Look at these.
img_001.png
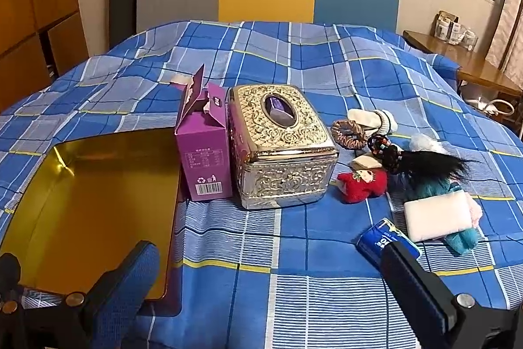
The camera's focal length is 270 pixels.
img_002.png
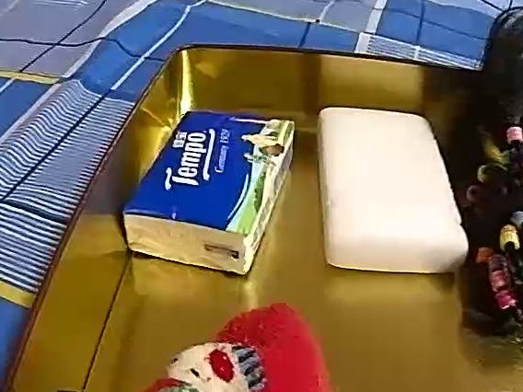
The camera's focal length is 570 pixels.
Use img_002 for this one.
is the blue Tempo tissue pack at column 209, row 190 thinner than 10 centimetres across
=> Yes.
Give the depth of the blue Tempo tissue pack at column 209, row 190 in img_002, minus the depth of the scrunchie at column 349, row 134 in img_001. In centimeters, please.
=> -25.7 centimetres.
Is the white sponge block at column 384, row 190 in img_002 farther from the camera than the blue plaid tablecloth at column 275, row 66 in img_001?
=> No.
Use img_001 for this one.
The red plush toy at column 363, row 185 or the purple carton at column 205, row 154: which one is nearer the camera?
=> The purple carton.
